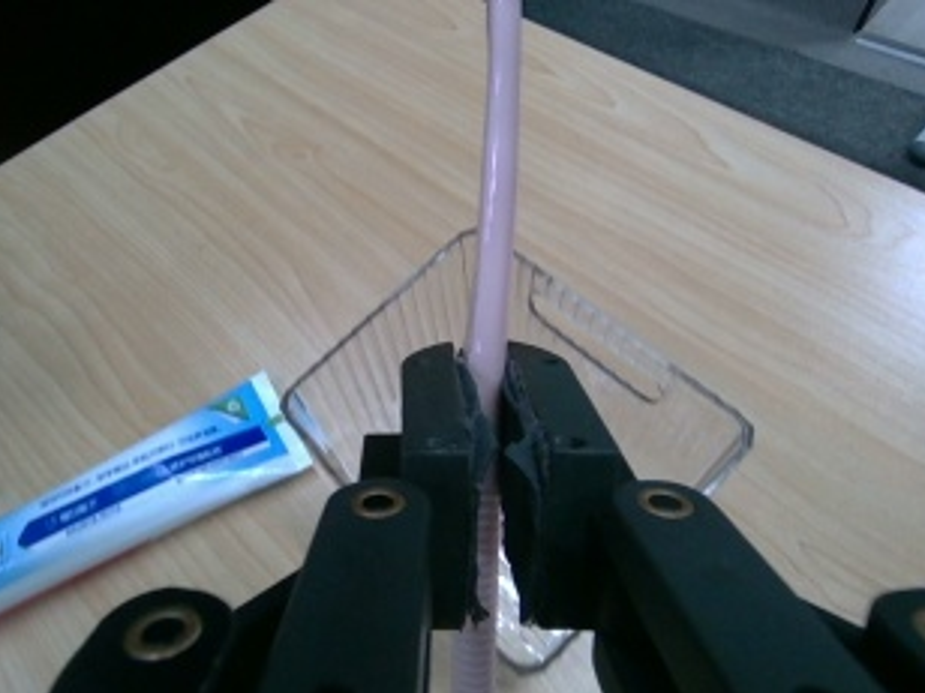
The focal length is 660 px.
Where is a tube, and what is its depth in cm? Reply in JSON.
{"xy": [226, 451], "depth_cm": 30.0}
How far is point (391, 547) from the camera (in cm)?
6.2
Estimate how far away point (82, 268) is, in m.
0.394
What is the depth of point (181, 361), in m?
0.349
